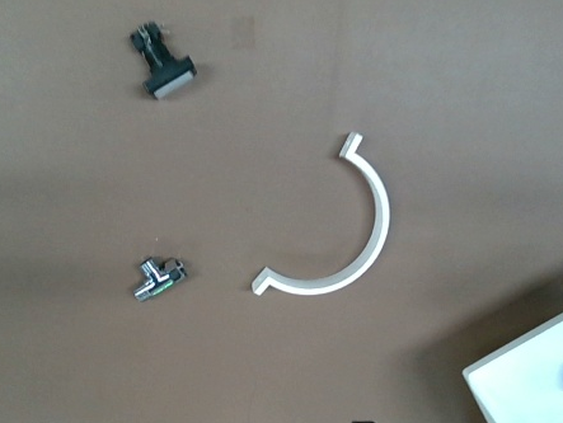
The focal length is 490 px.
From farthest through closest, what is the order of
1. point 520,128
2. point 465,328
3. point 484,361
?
point 465,328 → point 520,128 → point 484,361

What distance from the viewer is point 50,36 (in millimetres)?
457

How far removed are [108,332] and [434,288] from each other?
0.369 m

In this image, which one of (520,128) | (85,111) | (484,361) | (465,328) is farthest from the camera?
(465,328)

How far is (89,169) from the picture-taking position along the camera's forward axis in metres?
0.486

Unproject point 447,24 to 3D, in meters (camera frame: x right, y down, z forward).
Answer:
(0.163, -0.183, 0.514)

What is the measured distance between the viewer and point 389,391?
0.589 meters

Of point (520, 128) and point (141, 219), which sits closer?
point (141, 219)

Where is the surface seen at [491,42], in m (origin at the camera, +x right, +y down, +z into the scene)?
(0.209, -0.168, 0.524)

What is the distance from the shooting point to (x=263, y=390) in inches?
22.20

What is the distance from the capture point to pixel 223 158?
505 mm

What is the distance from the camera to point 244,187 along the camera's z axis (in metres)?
0.514

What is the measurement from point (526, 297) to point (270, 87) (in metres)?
0.383

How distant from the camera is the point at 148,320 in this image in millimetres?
526

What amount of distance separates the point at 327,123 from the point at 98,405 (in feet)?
1.328

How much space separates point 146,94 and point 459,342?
1.471ft

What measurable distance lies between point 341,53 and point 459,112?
0.139m

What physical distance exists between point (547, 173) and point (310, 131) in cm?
26.6

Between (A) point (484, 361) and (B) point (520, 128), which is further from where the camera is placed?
(B) point (520, 128)

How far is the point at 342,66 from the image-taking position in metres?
0.506

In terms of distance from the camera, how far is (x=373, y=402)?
589 mm

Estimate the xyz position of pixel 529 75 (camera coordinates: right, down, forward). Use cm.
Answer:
(25.3, -13.8, 53.8)

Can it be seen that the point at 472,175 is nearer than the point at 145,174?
No
